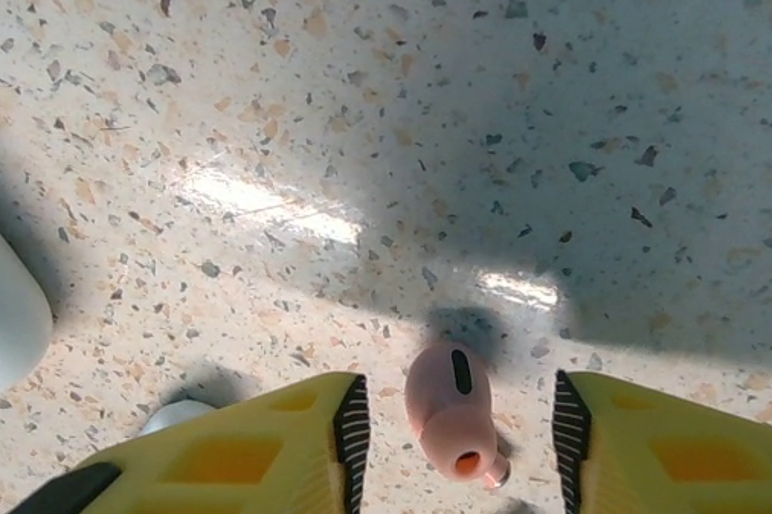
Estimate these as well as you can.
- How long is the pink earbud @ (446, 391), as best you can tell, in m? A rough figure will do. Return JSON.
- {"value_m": 0.02}
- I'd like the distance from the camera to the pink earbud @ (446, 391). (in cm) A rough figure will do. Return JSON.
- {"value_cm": 10}
